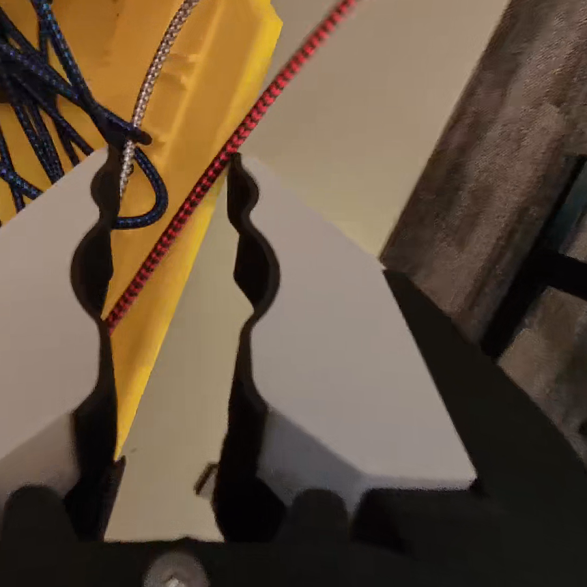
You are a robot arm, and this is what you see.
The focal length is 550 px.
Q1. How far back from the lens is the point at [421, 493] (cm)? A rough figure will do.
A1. 7 centimetres

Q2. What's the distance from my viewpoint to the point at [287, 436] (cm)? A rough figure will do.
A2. 7 centimetres

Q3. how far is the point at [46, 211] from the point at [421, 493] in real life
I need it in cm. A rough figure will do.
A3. 8 centimetres

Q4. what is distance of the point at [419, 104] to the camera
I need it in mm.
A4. 285 millimetres

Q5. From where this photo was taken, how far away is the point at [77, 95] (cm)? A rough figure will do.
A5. 12 centimetres

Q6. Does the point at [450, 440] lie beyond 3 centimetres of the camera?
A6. yes

